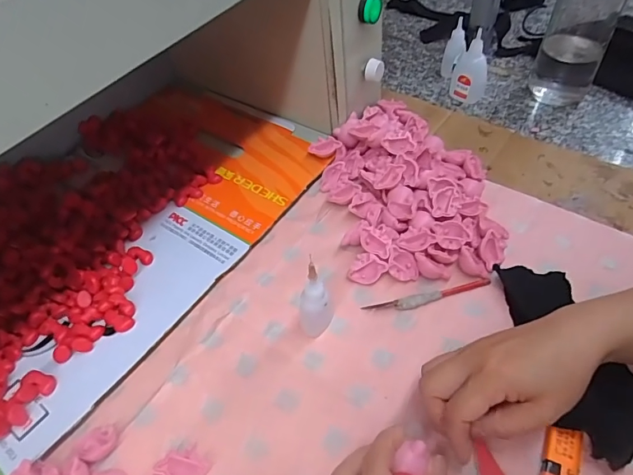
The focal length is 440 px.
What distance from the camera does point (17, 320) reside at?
0.399 m

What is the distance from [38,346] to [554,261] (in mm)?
481

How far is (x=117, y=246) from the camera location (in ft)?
1.470

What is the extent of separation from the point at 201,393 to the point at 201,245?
5.89 inches

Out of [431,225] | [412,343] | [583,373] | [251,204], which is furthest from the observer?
[251,204]

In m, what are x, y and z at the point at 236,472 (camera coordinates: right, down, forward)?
(-0.060, 0.174, 0.325)

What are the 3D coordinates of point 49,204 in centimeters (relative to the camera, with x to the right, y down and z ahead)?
(-29.9, -3.7, 49.1)

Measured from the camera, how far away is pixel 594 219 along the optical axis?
44.3cm

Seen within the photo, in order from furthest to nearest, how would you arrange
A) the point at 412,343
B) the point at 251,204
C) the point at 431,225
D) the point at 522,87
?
the point at 522,87 → the point at 251,204 → the point at 431,225 → the point at 412,343

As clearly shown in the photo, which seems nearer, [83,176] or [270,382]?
[270,382]

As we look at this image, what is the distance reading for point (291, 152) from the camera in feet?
1.716

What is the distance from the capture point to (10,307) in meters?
0.396

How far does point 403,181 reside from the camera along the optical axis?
1.529 ft

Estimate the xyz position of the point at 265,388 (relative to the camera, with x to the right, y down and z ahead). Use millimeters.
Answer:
(-42, 124, 361)

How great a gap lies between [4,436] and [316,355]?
24.9cm

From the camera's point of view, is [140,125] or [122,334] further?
[140,125]

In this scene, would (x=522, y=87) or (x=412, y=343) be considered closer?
(x=412, y=343)

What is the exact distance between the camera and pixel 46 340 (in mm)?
396

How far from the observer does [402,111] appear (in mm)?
542

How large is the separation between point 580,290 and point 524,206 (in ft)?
0.343

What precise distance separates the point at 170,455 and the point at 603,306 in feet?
1.116

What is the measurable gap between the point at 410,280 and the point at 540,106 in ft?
1.061

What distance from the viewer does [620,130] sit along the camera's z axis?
521 millimetres
